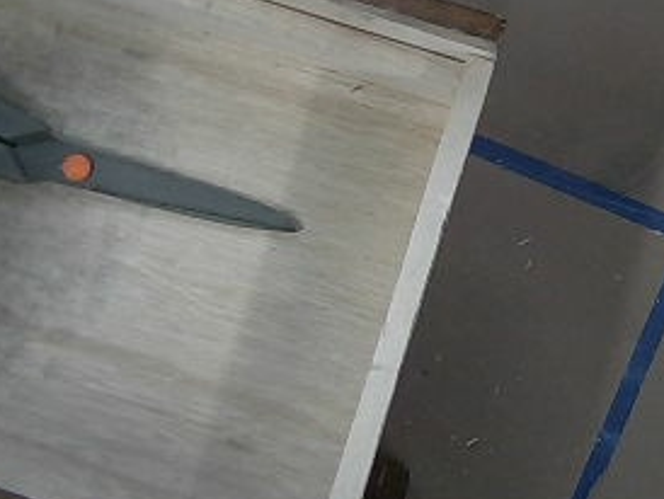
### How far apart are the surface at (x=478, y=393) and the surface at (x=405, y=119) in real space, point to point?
170 millimetres.

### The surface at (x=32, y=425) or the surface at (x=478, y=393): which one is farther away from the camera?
The surface at (x=478, y=393).

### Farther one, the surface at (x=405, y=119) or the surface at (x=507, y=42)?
The surface at (x=507, y=42).

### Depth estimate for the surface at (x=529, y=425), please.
531 millimetres.

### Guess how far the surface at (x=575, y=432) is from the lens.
528 millimetres.

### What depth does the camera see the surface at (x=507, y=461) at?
533 millimetres.

